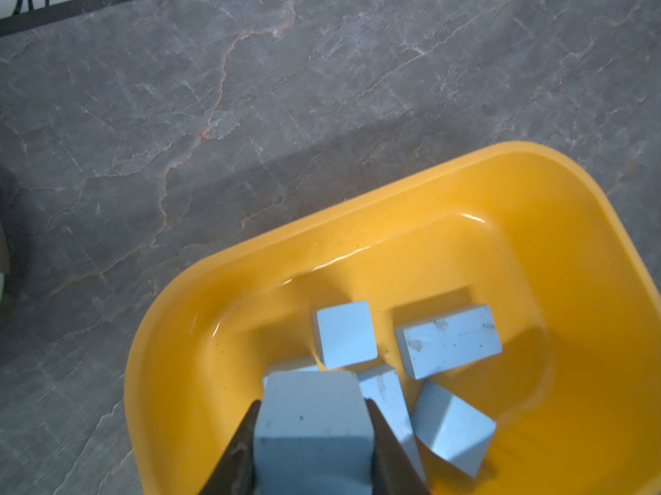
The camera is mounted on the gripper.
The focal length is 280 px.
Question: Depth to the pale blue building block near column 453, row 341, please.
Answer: Approximately 171 mm.

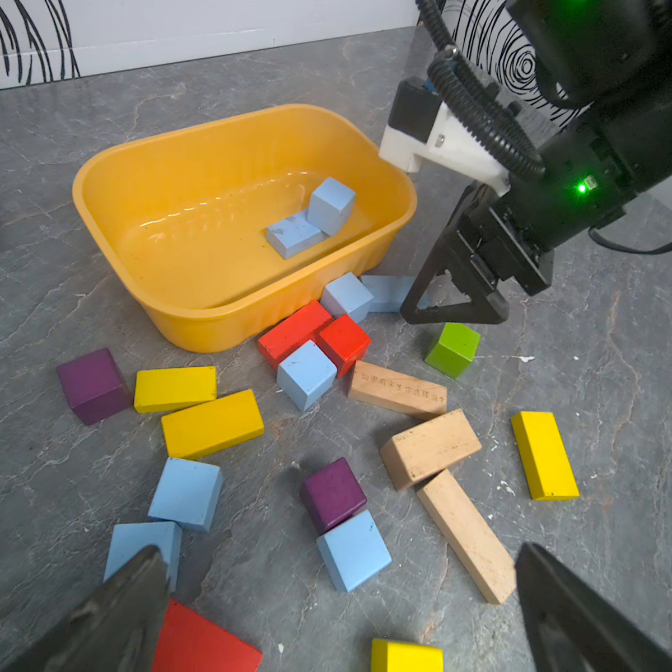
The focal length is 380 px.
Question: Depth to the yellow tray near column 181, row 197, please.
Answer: Approximately 333 mm.

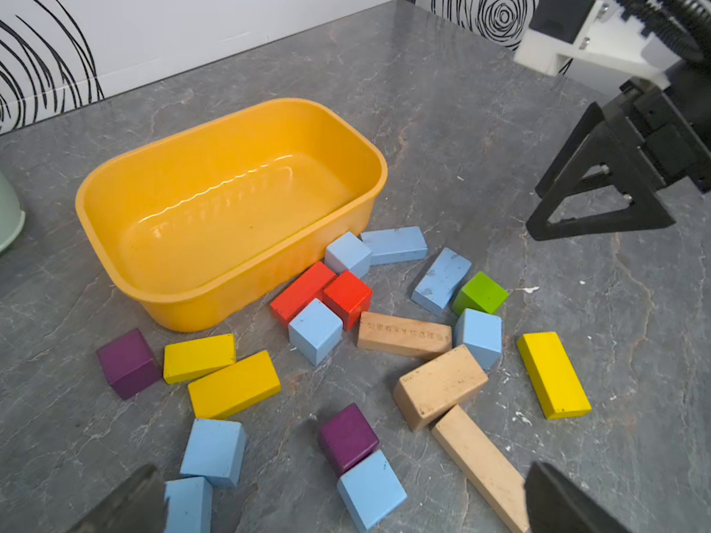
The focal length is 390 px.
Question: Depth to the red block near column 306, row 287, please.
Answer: Approximately 330 mm.

